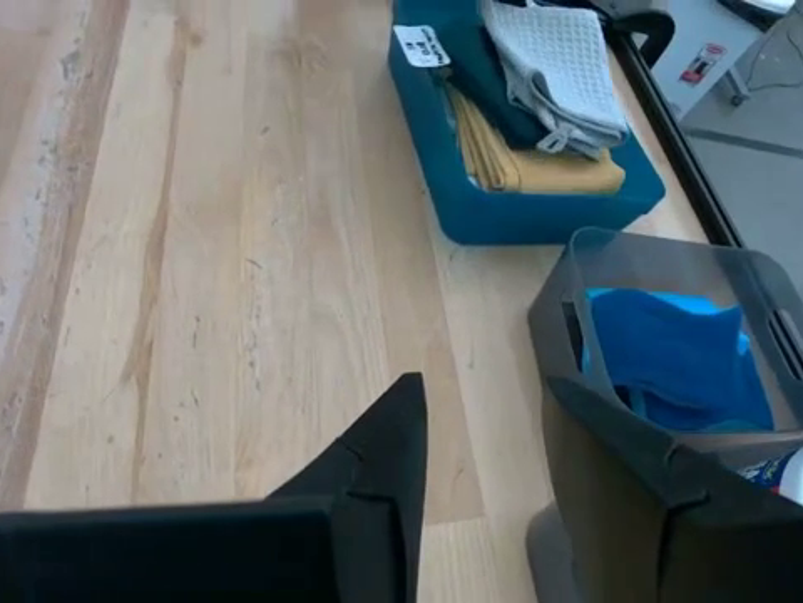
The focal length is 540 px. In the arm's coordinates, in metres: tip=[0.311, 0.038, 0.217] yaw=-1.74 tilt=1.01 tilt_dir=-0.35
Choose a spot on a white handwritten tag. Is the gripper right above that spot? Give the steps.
White handwritten tag: pixel (425, 52)
Where the gripper would land: (347, 578)
Error right in the image ≈ 0.015 m
Error up in the image ≈ 0.382 m
Image right, in the arm's axes = (cos(yaw), sin(yaw)) = (cos(-1.74), sin(-1.74)) = (-0.168, -0.986)
Image up, in the arm's axes = (-sin(yaw), cos(yaw)) = (0.986, -0.168)
Move = error right × image right + error up × image up = 0.015 × (-0.168, -0.986) + 0.382 × (0.986, -0.168) = (0.374, -0.079) m
Target = tip + move = (0.311, 0.038) + (0.374, -0.079) = (0.685, -0.041) m
Length of the move = √(0.374² + (-0.079)²) = 0.382 m
Lined up (within 0.02 m)? 0.382 ≥ 0.02, so no
